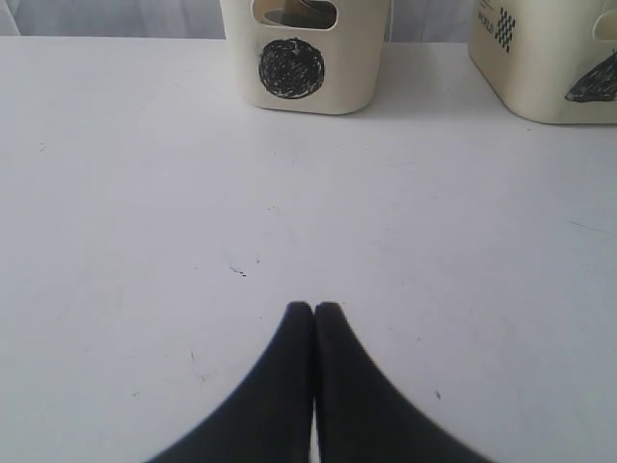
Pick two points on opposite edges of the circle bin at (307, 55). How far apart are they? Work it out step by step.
Physical size ≈ 14.8 cm
Opposite edges: (232, 57), (380, 57)
Apparent size = 380 - 232 = 148 px
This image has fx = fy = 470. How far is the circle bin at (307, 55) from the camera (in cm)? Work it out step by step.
Distance from the camera = focal length × physical size / apparent size = 470 × 14.8 / 148 = 47.0 cm
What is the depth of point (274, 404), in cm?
7.3
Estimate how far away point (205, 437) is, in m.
0.064
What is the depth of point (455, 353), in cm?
28.0
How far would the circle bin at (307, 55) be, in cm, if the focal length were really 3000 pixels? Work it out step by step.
Distance from the camera = focal length × physical size / apparent size = 3000 × 14.8 / 148 = 300.0 cm
